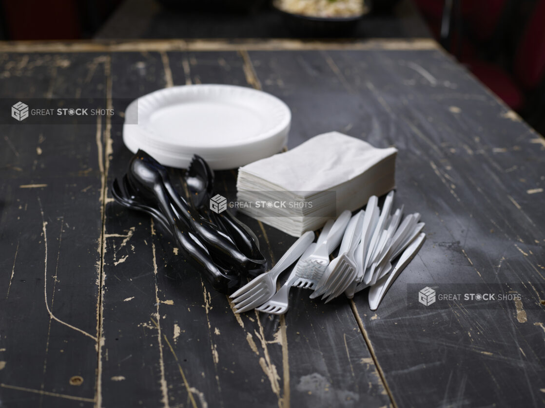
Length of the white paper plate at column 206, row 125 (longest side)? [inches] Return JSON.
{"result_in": 9.6}
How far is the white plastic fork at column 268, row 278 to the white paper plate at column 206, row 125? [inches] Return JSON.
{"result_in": 15.5}
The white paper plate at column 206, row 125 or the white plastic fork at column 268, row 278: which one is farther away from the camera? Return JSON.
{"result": "white paper plate"}
